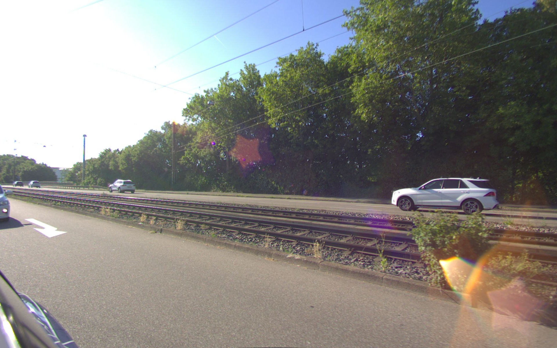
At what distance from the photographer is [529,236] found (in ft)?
24.8

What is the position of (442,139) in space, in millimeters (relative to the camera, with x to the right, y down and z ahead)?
(13133, -2566, 22603)

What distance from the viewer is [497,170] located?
20.9 meters

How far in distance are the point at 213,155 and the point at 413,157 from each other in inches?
1038

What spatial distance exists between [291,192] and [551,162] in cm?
2098

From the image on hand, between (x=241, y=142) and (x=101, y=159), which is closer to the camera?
(x=241, y=142)

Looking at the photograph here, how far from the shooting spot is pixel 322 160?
97.9 feet

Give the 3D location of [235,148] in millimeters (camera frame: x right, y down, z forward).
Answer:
(-4649, -2877, 35157)

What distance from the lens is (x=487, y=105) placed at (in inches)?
797

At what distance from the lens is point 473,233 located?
8.22m

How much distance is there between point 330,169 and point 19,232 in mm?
24585

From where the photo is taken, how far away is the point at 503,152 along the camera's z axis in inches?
807

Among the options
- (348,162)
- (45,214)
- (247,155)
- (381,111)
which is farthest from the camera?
(247,155)

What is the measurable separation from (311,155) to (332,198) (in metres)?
5.13

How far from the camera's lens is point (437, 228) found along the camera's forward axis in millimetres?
8833

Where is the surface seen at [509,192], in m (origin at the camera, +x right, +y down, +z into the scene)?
(10.28, 0.84, 12.65)

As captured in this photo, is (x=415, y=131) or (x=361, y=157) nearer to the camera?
(x=415, y=131)

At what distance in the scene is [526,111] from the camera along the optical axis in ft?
58.3

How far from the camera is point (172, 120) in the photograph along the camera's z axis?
156 feet

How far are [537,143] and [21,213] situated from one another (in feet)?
98.8

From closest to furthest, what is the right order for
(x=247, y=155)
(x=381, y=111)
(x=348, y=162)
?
(x=381, y=111), (x=348, y=162), (x=247, y=155)

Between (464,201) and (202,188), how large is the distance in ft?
114

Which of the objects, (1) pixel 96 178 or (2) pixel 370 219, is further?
(1) pixel 96 178
